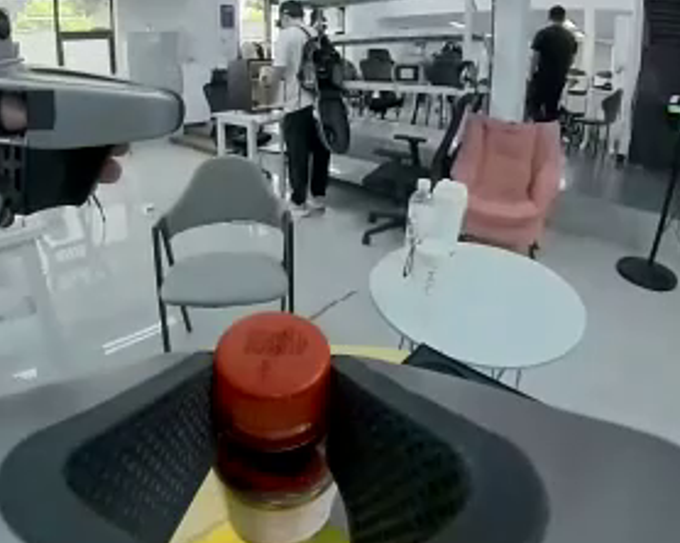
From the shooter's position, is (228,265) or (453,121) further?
(453,121)

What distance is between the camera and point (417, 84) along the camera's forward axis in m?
2.580

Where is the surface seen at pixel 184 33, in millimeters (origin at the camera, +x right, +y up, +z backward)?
(-2318, 3583, -4540)

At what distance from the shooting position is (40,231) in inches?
29.45

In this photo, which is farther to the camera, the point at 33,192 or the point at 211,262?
the point at 211,262

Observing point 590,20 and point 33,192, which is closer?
point 33,192

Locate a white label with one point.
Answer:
[280, 517]

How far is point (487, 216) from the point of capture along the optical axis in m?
2.124

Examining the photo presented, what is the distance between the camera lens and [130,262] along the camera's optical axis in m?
2.262

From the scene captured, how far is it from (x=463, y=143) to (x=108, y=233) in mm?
2728

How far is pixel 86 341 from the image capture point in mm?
1613

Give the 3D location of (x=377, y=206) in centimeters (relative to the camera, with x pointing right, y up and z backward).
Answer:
(31.8, 52.2, -305.1)

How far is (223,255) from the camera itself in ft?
4.657

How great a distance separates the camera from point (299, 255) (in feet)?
7.680

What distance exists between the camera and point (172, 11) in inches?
169.24

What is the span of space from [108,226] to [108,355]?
1.643 m

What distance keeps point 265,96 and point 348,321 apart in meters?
2.185

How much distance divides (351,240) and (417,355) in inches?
81.01
